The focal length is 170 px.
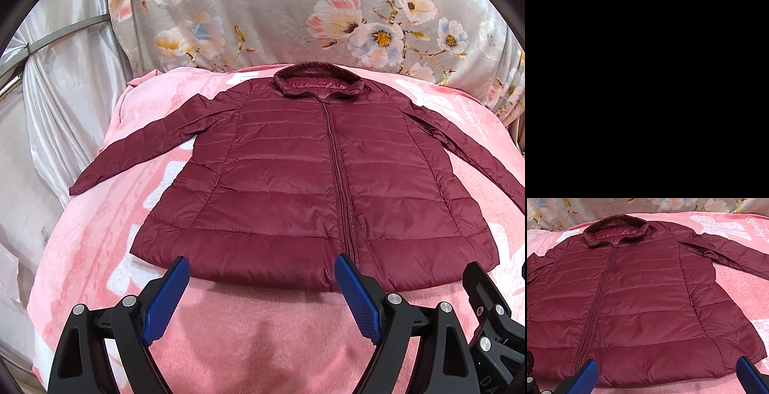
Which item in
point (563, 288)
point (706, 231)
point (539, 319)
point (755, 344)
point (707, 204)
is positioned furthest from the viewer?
point (707, 204)

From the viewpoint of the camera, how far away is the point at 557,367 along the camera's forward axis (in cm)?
21.3

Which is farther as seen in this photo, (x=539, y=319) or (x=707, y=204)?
(x=707, y=204)

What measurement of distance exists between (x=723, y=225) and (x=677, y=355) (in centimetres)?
62.4

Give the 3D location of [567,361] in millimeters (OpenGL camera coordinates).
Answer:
(-127, -97, -225)

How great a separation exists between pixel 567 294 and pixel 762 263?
1.682 ft

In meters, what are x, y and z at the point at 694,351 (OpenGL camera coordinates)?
(0.064, -0.077, -0.216)

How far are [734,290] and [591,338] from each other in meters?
0.307

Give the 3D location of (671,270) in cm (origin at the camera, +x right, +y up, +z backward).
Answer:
(5.4, 6.0, -38.4)

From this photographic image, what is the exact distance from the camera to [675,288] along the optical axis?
33.3 centimetres

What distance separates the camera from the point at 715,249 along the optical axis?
427mm

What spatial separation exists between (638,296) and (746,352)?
221 millimetres

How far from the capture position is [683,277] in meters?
0.358

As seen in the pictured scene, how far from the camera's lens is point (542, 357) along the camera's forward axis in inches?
8.94

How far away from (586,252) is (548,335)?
0.327 meters

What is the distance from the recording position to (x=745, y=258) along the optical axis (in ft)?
1.319

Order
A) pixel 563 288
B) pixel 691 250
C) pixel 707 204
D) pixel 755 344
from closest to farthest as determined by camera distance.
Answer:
pixel 755 344 → pixel 563 288 → pixel 691 250 → pixel 707 204

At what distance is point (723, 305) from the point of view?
0.924ft

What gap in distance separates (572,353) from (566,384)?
179 mm

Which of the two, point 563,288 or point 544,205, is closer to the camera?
point 563,288

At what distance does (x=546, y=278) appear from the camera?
41.8 cm

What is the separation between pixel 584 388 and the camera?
87 millimetres

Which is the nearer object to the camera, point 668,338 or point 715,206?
point 668,338
